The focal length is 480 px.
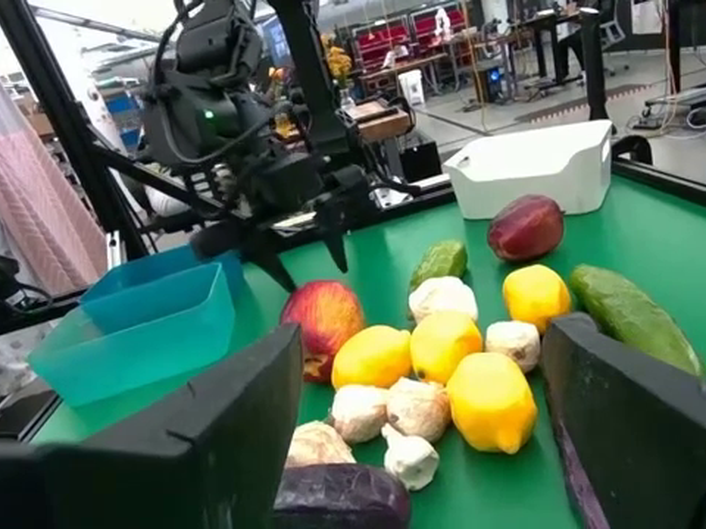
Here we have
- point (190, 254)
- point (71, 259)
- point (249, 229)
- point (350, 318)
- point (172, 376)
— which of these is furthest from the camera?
point (71, 259)

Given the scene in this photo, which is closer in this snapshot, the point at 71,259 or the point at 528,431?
the point at 528,431

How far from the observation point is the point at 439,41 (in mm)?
4608

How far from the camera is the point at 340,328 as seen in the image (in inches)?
15.57

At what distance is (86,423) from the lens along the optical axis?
0.488m

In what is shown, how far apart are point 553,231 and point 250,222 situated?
310 mm

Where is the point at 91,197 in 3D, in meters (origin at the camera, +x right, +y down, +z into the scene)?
(-0.414, -0.107, 0.770)

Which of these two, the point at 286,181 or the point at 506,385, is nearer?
the point at 506,385

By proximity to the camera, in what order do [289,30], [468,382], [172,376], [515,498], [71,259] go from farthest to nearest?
[71,259], [289,30], [172,376], [468,382], [515,498]

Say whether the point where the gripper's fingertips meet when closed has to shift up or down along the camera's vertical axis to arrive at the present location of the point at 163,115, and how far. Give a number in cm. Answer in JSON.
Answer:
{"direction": "up", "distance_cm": 14.4}

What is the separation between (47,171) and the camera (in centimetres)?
330.1

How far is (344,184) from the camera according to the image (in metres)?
0.503

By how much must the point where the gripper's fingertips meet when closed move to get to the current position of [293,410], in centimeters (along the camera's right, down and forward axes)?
(-2.7, 1.1, -1.4)

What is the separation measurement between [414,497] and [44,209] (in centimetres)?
349.1

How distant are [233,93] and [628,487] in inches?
17.28

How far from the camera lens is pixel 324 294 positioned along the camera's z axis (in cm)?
41.1

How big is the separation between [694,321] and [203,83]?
43.5cm

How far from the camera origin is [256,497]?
0.251 ft

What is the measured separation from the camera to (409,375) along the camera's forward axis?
0.368 m

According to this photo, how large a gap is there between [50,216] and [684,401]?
3.678 metres

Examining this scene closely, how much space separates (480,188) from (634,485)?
0.599 m

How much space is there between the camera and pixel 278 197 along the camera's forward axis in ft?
1.481

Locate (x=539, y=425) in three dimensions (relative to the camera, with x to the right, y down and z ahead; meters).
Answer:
(0.120, 0.103, 0.298)

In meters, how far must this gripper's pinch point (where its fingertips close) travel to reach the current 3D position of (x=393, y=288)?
0.448

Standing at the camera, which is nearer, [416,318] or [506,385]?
[506,385]

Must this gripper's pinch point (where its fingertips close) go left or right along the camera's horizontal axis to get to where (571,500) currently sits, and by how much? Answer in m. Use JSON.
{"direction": "right", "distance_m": 0.098}

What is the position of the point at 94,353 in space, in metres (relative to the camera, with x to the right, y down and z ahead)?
(-0.261, 0.090, 0.491)
